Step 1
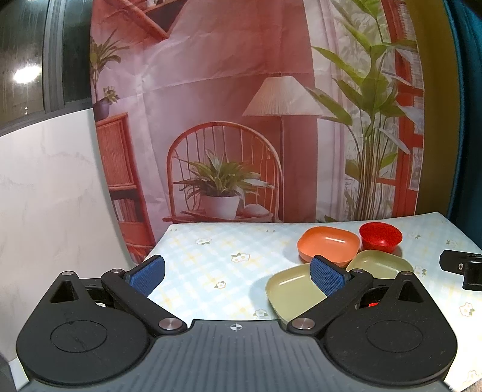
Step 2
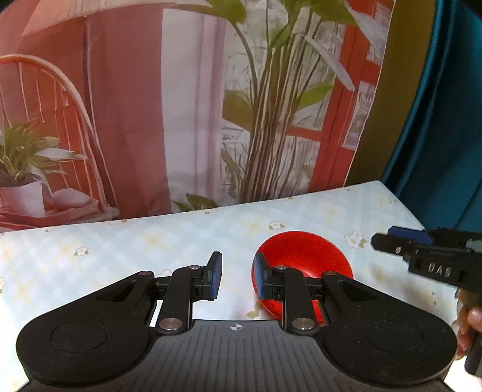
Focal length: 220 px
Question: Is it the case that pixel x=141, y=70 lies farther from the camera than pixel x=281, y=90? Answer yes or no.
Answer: No

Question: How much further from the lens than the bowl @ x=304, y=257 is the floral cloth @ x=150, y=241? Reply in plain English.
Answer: Roughly 4.3 cm farther from the camera.

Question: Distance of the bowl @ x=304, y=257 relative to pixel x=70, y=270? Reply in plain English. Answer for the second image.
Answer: roughly 32.1 cm

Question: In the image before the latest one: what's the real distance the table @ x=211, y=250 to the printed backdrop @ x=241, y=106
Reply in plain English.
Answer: Straight line: 43.2 cm.

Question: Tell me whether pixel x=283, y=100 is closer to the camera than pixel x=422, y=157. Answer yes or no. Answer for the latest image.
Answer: Yes

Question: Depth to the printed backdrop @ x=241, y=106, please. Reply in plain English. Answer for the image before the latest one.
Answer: Maybe 64.6 cm.

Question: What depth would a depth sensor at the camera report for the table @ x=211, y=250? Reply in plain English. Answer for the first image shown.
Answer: Depth: 59.1 cm.

